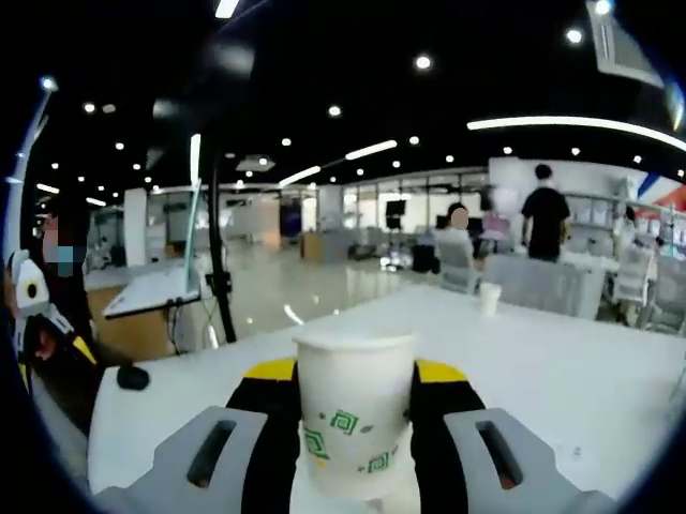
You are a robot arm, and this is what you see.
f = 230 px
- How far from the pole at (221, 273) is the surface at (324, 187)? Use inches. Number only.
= 244.5
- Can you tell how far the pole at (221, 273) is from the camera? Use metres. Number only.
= 0.582
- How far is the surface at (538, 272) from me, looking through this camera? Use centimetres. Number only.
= 70.3
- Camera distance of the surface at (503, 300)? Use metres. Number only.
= 0.805
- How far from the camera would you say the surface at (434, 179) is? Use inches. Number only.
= 236.2
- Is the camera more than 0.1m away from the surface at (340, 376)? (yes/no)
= no
